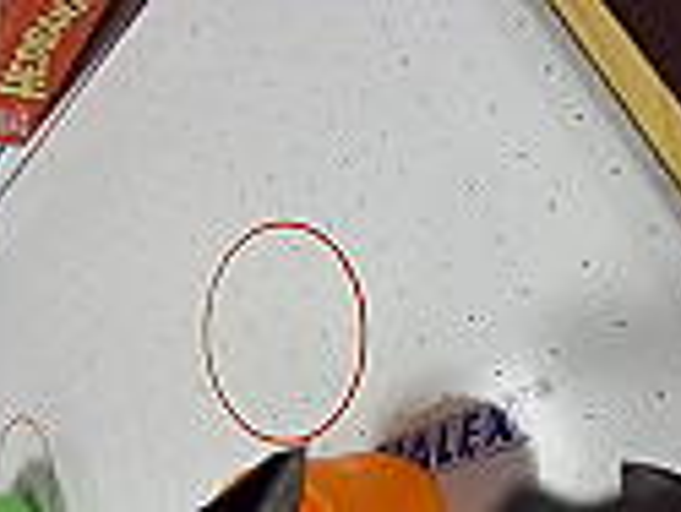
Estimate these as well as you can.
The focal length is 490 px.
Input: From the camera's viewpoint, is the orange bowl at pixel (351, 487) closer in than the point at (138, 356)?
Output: yes
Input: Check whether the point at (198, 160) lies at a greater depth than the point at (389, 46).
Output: yes
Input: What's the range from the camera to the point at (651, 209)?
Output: about 16.7 centimeters
